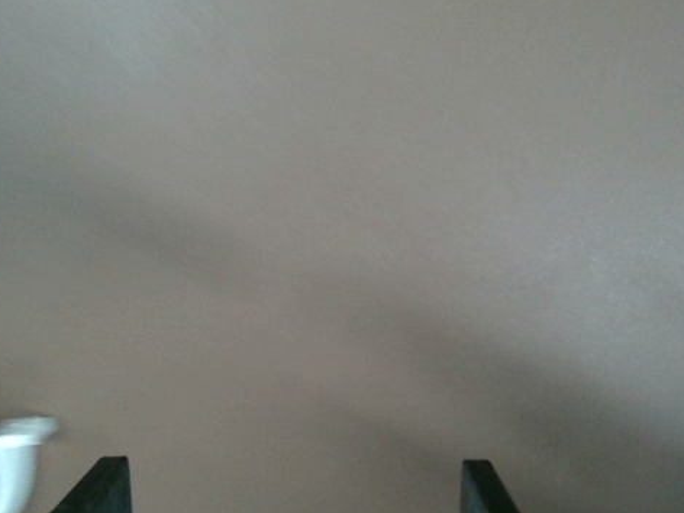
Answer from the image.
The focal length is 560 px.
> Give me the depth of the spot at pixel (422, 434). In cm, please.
approximately 33.4 cm
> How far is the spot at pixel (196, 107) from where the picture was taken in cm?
approximately 30.1 cm
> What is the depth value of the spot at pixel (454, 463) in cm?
approximately 33.7 cm
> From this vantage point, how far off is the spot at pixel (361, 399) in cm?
approximately 32.9 cm
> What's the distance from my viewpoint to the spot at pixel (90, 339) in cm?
approximately 32.0 cm
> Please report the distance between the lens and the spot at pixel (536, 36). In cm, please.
approximately 29.8 cm
